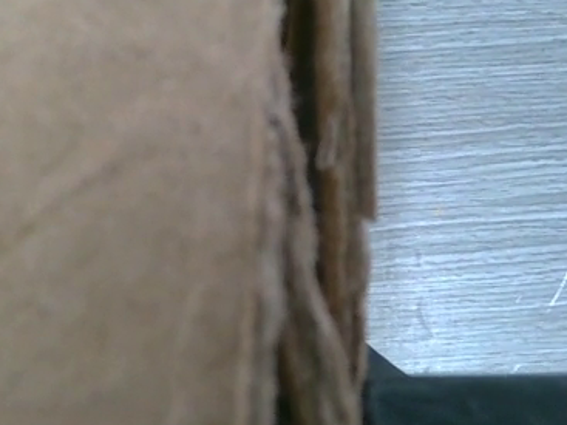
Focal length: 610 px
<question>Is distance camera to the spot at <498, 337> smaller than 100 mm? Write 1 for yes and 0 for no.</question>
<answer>0</answer>
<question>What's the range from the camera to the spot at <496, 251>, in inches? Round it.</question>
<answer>9 in</answer>
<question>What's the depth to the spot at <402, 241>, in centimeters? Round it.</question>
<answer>22 cm</answer>
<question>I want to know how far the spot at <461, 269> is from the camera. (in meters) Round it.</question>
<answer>0.22 m</answer>
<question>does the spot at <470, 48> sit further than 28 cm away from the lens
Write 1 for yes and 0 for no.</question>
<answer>0</answer>
